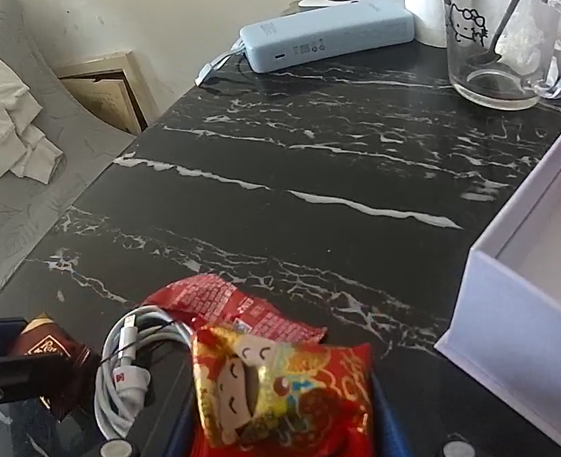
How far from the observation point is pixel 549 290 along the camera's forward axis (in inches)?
5.92

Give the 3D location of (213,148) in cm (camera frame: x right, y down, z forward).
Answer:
(-4.5, -5.4, 27.6)

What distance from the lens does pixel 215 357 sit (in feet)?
0.336

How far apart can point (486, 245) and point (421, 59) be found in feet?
0.855

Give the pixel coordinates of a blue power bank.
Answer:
[327, 37]

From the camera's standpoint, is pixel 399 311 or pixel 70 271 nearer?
pixel 399 311

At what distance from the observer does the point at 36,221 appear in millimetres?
700

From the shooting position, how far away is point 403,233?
19.3 cm

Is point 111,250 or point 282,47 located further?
point 282,47

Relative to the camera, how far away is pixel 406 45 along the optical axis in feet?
1.118

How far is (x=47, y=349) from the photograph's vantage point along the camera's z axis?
16.5 cm

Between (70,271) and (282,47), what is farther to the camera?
(282,47)

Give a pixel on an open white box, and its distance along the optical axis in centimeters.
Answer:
(545, 355), 10.0 centimeters

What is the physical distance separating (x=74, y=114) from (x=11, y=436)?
0.801 metres

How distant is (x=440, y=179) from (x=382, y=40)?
0.186m

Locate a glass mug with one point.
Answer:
(503,22)

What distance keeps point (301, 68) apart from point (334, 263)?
0.214 m

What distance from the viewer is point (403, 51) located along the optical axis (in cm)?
33.2

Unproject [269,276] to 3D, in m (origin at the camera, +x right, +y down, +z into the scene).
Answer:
(-0.005, 0.022, 0.191)

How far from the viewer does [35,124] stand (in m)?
0.739
